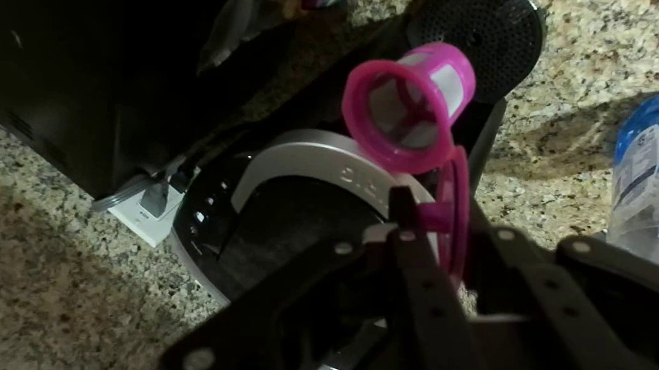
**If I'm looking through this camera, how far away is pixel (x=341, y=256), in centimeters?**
about 11.7 cm

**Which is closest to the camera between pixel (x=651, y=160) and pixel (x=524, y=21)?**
pixel (x=651, y=160)

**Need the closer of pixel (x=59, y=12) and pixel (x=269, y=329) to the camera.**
pixel (x=269, y=329)

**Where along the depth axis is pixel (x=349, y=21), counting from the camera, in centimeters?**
about 51.3 cm

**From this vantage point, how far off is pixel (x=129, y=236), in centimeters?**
about 52.9 cm

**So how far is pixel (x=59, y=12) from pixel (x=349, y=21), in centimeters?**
about 31.3 cm

